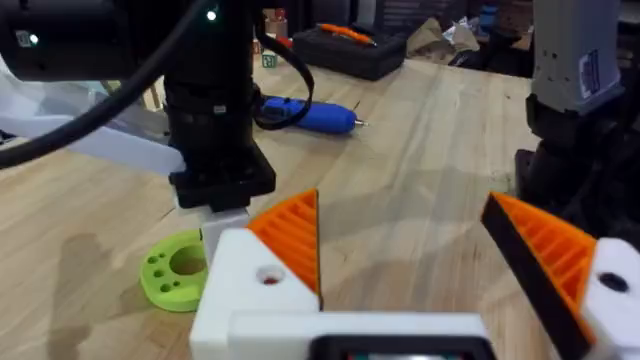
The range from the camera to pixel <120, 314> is 0.32 metres.
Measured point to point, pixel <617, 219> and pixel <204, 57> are 0.41 metres apart.
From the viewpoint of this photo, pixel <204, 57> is 0.20 metres away.
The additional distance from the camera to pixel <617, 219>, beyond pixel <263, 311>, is 0.25 metres.
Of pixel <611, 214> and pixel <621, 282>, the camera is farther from pixel <611, 214>.
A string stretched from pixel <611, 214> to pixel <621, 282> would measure 0.29 metres.
